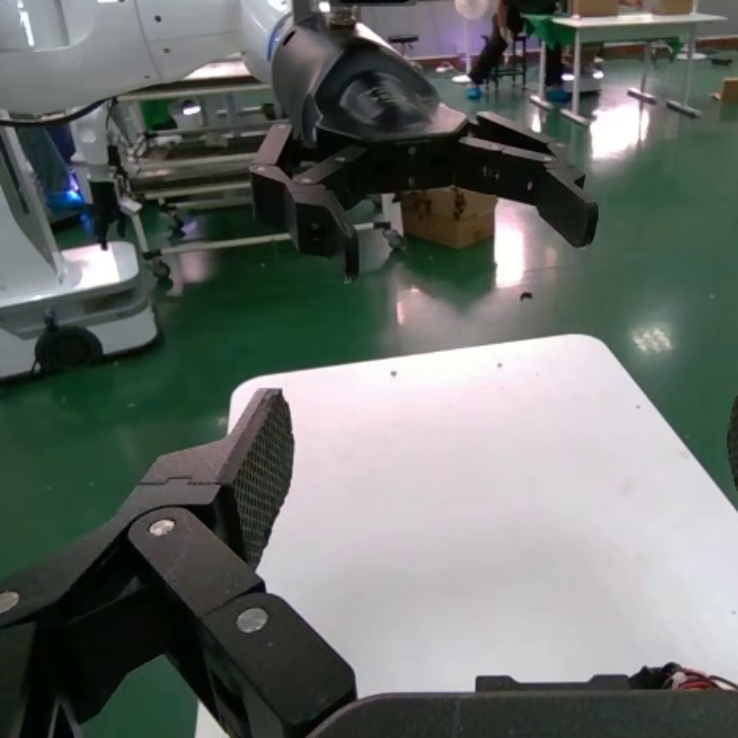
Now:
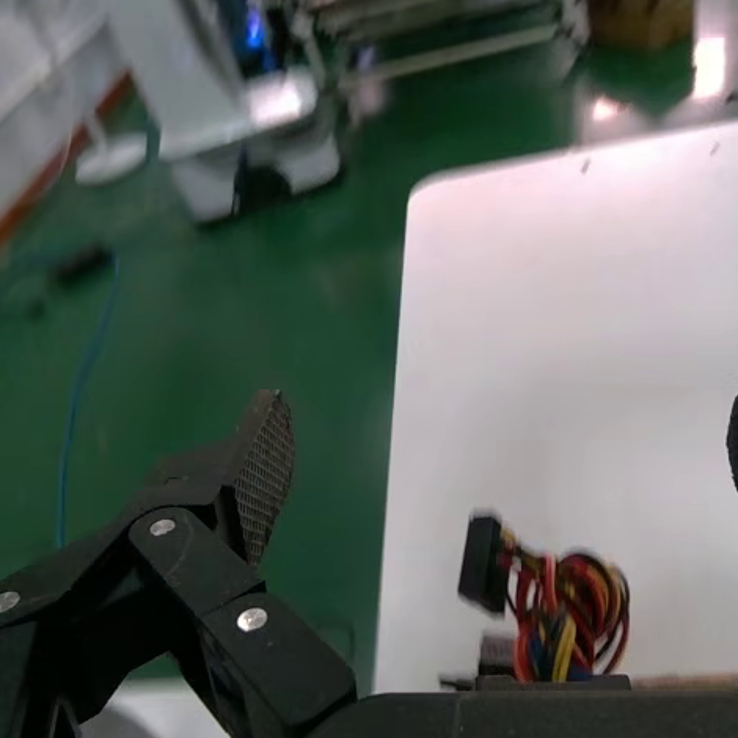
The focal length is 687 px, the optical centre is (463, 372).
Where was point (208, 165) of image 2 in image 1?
[8, 322]
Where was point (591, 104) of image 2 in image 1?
[405, 291]
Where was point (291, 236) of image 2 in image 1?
[96, 399]
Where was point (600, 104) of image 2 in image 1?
[413, 292]
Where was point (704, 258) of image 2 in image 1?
[489, 460]
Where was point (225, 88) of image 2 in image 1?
[37, 246]
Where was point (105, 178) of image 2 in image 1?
out of view
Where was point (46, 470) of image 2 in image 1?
out of view
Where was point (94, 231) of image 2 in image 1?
out of view
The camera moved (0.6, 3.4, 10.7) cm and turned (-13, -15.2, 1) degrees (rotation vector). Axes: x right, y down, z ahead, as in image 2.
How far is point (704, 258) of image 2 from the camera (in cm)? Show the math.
In image 1: (489, 460)
Lens distortion: small
Without the rotation = (489, 460) rotated by (13, 15.2, -1) degrees = (678, 301)
Shift in y = 301 - 258 = 43 px
Pixels from centre = 301 - 372 = -71 px
Depth = (focal length * move down - pixels from centre * move ahead) / shift = (687 * 3.4 - (-71) * 10.7) / 43 = (2335.8 - (-759.7)) / 43 = 3095.5 / 43 = 72.0 cm
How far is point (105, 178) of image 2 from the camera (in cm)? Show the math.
In image 1: out of view, so can't triangulate
Depth ≈ 328.1 cm
